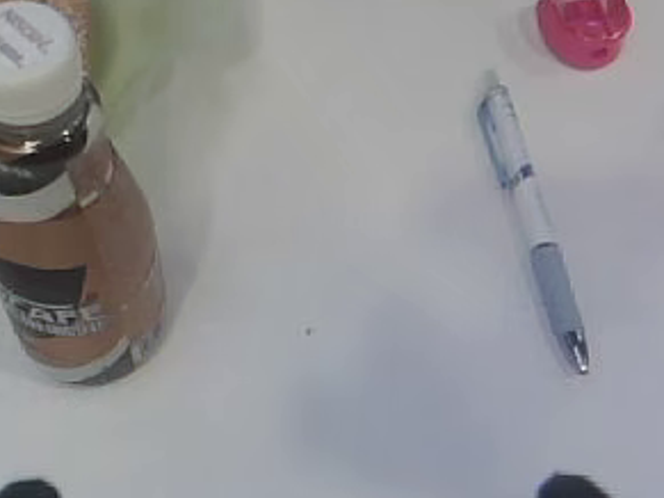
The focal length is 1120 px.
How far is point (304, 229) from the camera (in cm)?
46.5
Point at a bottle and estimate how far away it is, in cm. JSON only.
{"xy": [69, 231], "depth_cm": 34.4}
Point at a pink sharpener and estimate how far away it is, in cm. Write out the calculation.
Pixel: (585, 19)
Opposite edges: (539, 25), (630, 25)
Size in pixels = 630 - 539 = 91 px
True size ≈ 3.9 cm
Distance = focal length × true size / size in pixels = 1120 × 3.9 / 91 = 48.0 cm
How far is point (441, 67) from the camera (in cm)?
51.1
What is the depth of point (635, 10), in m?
0.53
